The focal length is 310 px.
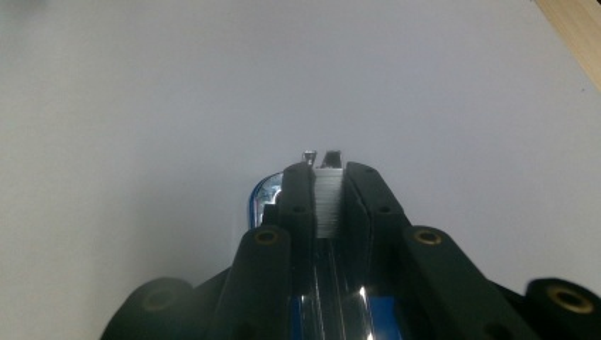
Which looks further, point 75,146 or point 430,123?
point 430,123

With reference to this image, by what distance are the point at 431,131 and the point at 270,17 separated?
128mm

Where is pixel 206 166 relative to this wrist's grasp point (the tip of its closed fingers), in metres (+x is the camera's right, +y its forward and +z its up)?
(-0.056, 0.041, 0.008)

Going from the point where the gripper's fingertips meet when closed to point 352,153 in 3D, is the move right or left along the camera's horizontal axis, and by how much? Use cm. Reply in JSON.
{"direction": "right", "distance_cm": 1.9}

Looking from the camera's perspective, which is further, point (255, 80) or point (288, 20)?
point (288, 20)

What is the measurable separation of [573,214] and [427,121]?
8.7 cm

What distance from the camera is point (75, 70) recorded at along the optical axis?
17.4 centimetres

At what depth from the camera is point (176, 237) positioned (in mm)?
137

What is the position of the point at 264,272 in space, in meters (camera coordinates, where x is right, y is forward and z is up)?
(-0.007, 0.058, -0.019)

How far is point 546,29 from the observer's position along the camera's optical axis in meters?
0.224

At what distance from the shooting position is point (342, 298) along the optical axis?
3.43 inches

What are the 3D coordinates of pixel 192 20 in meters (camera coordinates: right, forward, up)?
(-0.070, 0.199, 0.097)

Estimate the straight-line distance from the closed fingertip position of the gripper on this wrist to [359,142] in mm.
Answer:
64

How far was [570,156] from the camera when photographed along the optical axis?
175 millimetres

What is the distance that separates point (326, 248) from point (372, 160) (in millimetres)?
80

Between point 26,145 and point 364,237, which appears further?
point 26,145

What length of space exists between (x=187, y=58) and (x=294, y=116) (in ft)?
0.247

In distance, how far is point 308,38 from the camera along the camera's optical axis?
0.200 m

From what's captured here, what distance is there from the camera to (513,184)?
164 mm

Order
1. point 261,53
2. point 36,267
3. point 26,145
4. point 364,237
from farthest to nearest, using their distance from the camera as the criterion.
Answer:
point 261,53, point 26,145, point 36,267, point 364,237

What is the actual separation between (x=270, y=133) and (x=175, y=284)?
0.113 m

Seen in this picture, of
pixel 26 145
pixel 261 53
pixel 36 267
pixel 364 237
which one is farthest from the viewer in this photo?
pixel 261 53

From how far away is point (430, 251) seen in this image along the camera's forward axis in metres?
0.062

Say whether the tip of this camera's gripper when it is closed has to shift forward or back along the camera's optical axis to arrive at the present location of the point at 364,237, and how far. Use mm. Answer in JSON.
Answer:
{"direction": "back", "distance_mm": 37}

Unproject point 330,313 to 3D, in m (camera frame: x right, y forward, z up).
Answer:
(0.009, 0.086, -0.040)

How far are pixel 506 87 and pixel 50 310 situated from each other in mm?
266

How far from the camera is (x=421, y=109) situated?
182 millimetres
